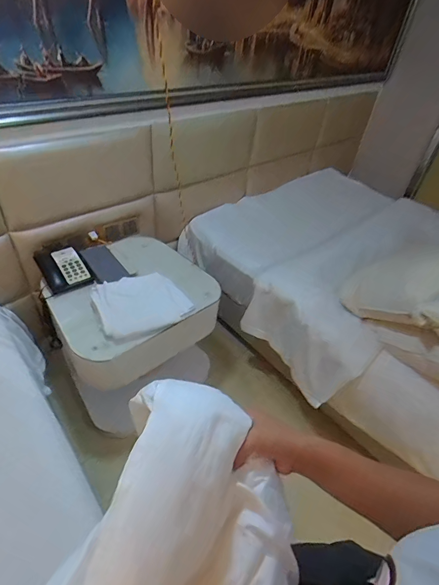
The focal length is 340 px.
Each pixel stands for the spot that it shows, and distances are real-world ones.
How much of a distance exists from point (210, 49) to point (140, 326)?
1215 millimetres

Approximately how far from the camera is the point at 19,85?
3.614 feet

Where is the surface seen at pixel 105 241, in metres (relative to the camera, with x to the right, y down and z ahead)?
(-0.527, -0.237, 1.562)

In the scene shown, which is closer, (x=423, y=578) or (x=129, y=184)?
(x=423, y=578)

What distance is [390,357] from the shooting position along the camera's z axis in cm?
119.3

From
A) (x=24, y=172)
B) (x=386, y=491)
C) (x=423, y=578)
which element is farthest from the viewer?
(x=24, y=172)

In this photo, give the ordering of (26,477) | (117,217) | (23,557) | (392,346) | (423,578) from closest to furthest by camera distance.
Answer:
(423,578) < (23,557) < (26,477) < (392,346) < (117,217)

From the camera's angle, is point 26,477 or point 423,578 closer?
point 423,578

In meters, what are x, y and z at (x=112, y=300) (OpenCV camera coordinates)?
(-0.384, 0.029, 1.211)

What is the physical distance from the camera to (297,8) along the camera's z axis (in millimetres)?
1674

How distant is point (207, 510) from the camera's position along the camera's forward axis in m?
0.376

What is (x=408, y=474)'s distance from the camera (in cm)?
41.7

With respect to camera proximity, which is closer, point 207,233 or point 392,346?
point 392,346

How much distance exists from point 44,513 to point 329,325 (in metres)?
1.097

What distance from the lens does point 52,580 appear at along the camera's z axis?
818 mm

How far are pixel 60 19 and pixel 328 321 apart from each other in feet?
4.489

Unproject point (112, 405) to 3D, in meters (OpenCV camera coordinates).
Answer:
(-0.432, 0.460, 1.370)

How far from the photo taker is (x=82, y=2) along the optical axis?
3.501 feet

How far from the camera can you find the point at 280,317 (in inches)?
56.73

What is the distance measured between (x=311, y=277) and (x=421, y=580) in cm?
152.4

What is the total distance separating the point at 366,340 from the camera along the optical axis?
4.189ft

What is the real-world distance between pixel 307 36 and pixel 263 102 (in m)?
0.431

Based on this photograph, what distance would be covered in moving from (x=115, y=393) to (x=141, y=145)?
3.636 feet
